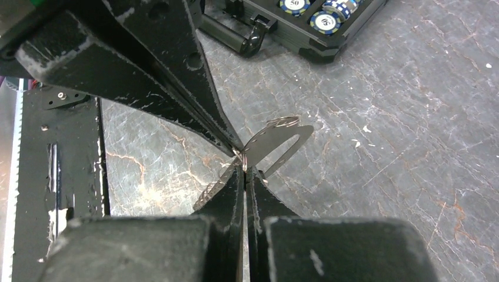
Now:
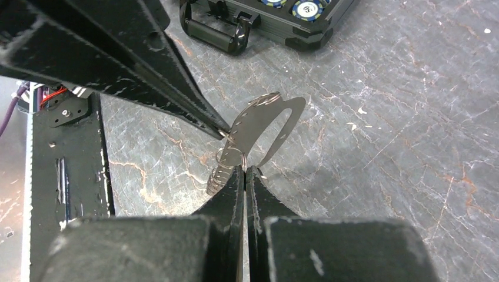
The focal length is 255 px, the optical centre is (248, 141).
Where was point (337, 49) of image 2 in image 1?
[348, 64]
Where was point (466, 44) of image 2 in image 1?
[468, 76]
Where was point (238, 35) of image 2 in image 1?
[251, 37]
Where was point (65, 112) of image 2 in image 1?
[60, 95]
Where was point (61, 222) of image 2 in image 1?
[50, 212]
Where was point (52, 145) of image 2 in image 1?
[44, 129]
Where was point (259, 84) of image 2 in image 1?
[268, 90]
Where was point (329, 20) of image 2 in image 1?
[346, 37]
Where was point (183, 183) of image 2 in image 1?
[184, 183]
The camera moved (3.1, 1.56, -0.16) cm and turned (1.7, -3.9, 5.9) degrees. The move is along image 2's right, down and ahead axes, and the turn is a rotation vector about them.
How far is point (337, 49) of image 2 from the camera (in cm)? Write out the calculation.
In image 1: (348, 64)
Lens distortion: small
Corrected for the turn = (348, 64) rotated by (-1.7, 3.9, -5.9) degrees = (359, 59)
Shift in x = 359 - 337 = 22 px
Pixels from centre = 359 - 248 = 111 px
Depth = (focal length × move right - pixels from centre × move ahead) / shift = (255 × 3.1 - 111 × (-0.16)) / 22 = (790.5 - (-17.76)) / 22 = 808.26 / 22 = 36.7 cm
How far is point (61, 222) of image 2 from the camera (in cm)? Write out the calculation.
In image 1: (50, 212)
Lens distortion: small
Corrected for the turn = (50, 212) rotated by (-1.7, 3.9, -5.9) degrees = (83, 235)
Shift in x = 83 - 61 = 22 px
Pixels from centre = 83 - 248 = -165 px
Depth = (focal length × move right - pixels from centre × move ahead) / shift = (255 × 3.1 - (-165) × (-0.16)) / 22 = (790.5 - 26.4) / 22 = 764.1 / 22 = 34.7 cm
